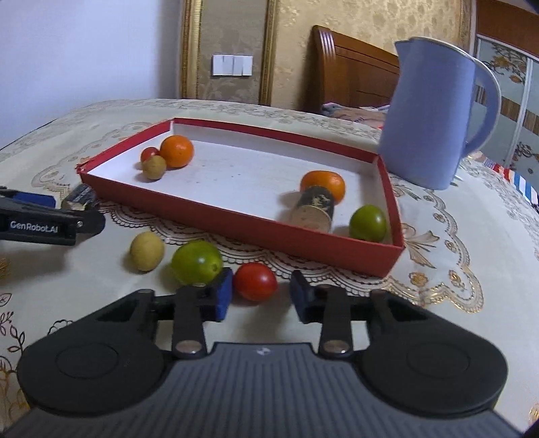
(1) Suppose the frame were flipped horizontally; would the blue kettle then be rightward of the red tomato near [255, 282]?
(A) no
(B) yes
Solution: A
(2) Starting a slow upward pan at the bottom of the picture, which would a viewer see before the other: the green fruit near [197, 262] or the blue kettle?
(A) the blue kettle
(B) the green fruit
Solution: B
(3) If this photo were printed on thin paper and held up to a light, would the green fruit near [197, 262] look to the right or left of the blue kettle when seen from the front?
(A) right
(B) left
Solution: B
(4) If a ripple spread out evenly in all directions from the camera, which object would it pass first, the red tomato near [255, 282] or the blue kettle?
(A) the blue kettle
(B) the red tomato
Solution: B
